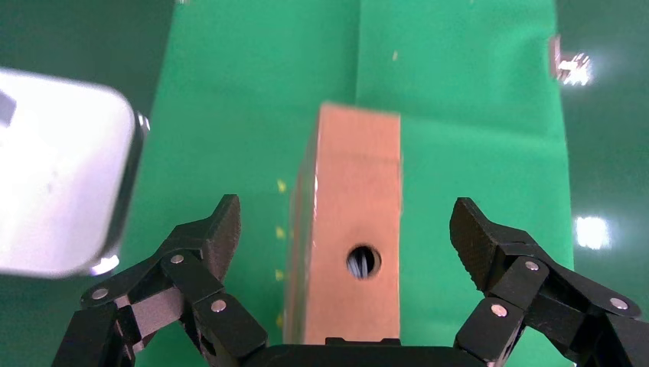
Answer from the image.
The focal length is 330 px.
Operator: Give the depth of the spot at (319,70) relative to the camera.
Robot: approx. 18.2 in
Operator: What's the camera's distance to the spot at (416,77)?
Robot: approx. 18.7 in
Operator: Between the spot at (416,77) and the spot at (319,70), how far is it?
Robot: approx. 5.5 in
Operator: Guess how far the spot at (604,271) is from the lens.
Robot: approx. 18.2 in
Operator: In three-dimensional space, how far apart are the spot at (474,118) and the spot at (604,271)?
Robot: approx. 11.0 in
Operator: Range to the spot at (594,31)?
Robot: approx. 21.4 in
Operator: Compute the depth of the spot at (144,17) in camera coordinates.
Robot: approx. 20.1 in
Operator: Tell me the distance from the viewpoint to the spot at (487,97).
Robot: approx. 18.9 in
